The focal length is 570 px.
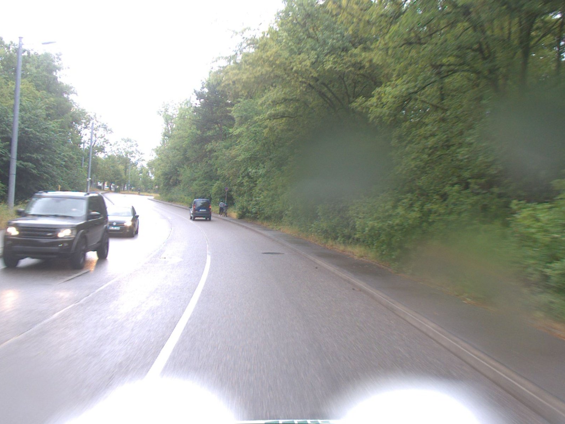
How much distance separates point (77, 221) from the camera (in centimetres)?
1461

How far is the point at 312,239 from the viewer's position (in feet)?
84.1

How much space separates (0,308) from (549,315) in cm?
797

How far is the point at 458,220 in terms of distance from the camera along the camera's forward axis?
480 inches

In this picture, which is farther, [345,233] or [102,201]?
[345,233]

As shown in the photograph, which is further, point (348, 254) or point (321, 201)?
point (321, 201)

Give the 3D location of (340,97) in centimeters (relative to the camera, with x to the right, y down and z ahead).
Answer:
(214, -399, 2085)

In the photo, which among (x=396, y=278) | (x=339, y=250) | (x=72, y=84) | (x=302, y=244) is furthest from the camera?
(x=72, y=84)

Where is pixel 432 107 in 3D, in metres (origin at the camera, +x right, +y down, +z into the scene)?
(4.07, -2.71, 15.47)

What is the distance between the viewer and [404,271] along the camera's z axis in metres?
13.6

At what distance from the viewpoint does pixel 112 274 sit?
13.3 metres

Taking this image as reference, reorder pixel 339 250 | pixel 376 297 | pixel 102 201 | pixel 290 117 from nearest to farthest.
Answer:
pixel 376 297
pixel 102 201
pixel 339 250
pixel 290 117

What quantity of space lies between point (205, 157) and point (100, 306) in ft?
223

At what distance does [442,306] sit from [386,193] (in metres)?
6.22

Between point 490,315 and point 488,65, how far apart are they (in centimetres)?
607

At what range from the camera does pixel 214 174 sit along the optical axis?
248 feet

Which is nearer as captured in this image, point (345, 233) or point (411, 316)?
point (411, 316)

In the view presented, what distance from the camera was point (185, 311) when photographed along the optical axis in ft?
28.8

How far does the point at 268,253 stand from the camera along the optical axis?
789 inches

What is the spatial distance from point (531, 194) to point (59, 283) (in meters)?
9.63

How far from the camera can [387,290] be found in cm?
1046

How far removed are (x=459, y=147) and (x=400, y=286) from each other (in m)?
3.81

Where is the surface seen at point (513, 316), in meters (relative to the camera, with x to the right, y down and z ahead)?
(3.22, 1.38, 7.96)
